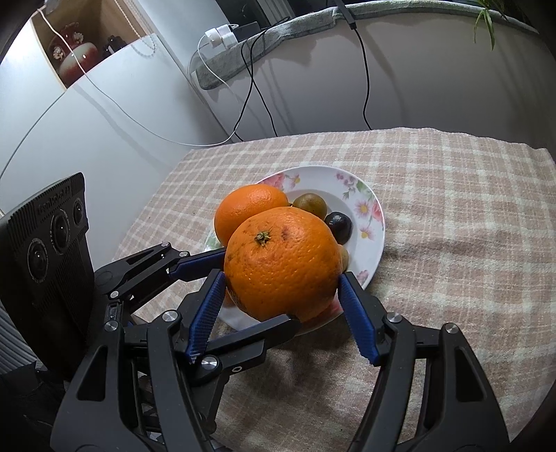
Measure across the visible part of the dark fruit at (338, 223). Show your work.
Physical size ≈ 2.8 cm
Opposite edges: (332, 212), (349, 239)
Size in the image = sqrt((349 - 332)^2 + (239 - 212)^2) = 32 px
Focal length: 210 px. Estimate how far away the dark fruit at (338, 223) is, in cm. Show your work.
Depth = focal length * physical size / size in the image = 210 * 2.8 / 32 = 18.4 cm
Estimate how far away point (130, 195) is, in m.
0.449
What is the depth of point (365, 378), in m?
0.113
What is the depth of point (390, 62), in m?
0.275
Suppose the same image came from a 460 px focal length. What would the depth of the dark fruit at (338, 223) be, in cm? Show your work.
Depth = focal length * physical size / size in the image = 460 * 2.8 / 32 = 40.2 cm
